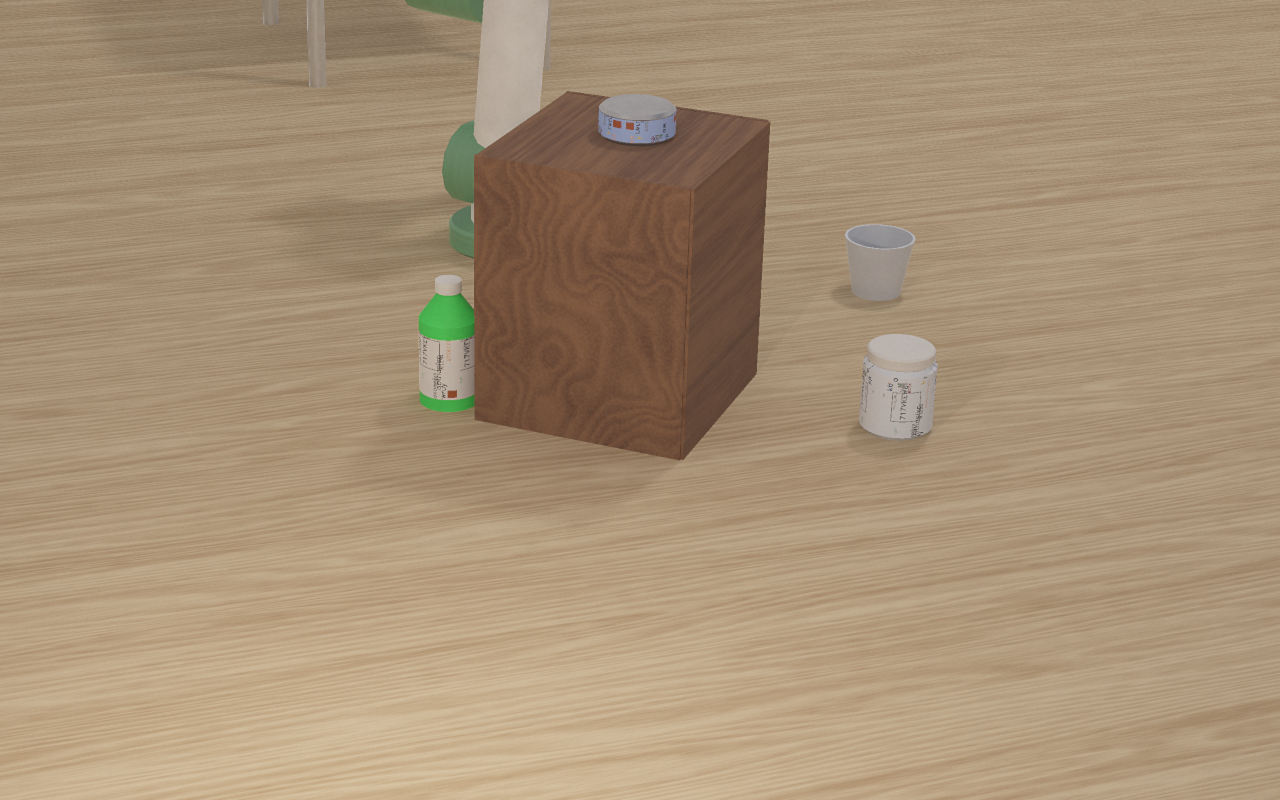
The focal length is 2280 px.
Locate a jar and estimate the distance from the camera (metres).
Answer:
(898, 387), 2.520 metres

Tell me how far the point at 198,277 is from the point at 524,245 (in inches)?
25.52

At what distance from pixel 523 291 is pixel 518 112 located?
21.51 inches

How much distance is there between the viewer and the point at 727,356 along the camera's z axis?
258.2 cm

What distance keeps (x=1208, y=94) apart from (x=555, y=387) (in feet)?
5.616

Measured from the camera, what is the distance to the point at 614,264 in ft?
7.967

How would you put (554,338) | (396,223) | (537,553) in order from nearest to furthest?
(537,553) → (554,338) → (396,223)

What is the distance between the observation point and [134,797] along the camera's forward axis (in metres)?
1.895

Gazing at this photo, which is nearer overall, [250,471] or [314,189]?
[250,471]

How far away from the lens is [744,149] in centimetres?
250.2

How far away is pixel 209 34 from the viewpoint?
3.939 metres

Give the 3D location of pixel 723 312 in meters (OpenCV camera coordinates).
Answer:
(0.093, -0.097, 2.537)

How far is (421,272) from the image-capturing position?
2.970 metres

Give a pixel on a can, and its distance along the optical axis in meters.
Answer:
(637, 120), 2.467 meters

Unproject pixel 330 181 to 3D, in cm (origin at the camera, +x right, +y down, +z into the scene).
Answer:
(-44.5, -31.4, 327.7)

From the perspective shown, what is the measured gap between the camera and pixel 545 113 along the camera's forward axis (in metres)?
2.579

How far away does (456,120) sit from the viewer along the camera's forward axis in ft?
11.639

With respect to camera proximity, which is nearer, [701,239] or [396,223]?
[701,239]

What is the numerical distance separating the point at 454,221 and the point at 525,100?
0.197m
